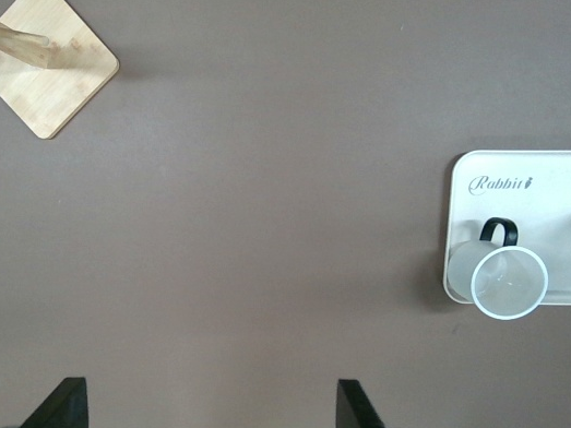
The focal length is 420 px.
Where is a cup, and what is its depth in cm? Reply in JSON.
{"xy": [502, 278], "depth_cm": 59.7}
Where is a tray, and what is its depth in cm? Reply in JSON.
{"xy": [532, 188], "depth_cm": 59.6}
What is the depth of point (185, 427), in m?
0.681
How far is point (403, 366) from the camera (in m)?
0.647
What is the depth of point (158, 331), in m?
0.658
